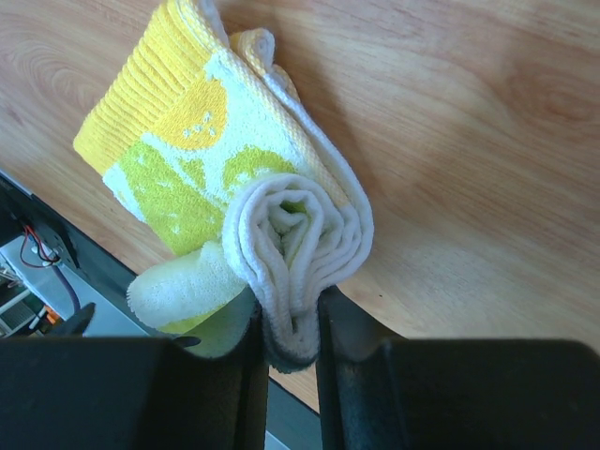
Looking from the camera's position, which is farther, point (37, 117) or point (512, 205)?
point (37, 117)

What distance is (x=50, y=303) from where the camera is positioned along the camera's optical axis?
80.5 centimetres

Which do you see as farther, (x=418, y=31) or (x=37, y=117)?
(x=37, y=117)

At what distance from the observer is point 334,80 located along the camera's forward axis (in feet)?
0.339

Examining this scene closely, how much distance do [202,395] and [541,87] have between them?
8.8 cm

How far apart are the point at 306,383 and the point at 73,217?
0.256 meters

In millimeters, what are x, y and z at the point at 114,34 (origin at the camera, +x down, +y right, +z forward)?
(-77, -74, 146)

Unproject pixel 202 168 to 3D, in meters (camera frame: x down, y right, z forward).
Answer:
(-0.020, -0.034, 0.132)

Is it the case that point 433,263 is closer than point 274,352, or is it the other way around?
point 274,352

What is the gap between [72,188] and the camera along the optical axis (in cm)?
28.7

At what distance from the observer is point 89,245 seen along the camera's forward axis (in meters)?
0.344

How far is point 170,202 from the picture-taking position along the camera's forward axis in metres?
0.154

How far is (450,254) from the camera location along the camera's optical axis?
4.56 inches

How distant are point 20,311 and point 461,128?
512.9 centimetres

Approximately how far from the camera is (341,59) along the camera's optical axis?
0.098m

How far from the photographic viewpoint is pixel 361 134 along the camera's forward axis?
4.28 inches

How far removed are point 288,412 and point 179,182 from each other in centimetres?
23.9
